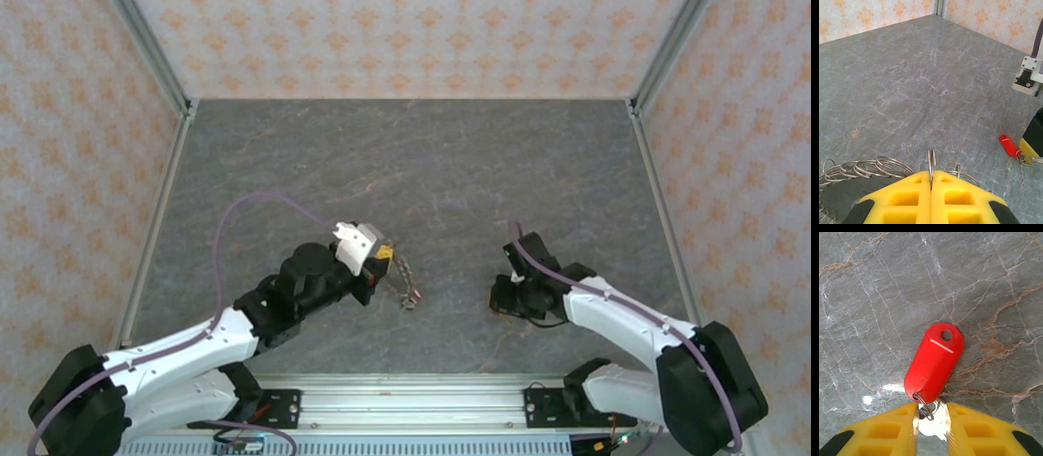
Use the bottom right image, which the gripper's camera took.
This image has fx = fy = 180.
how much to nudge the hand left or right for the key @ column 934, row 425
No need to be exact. right by 1 mm
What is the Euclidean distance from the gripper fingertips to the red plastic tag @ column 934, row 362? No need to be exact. 25 mm
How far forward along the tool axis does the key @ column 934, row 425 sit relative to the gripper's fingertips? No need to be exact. 8 mm
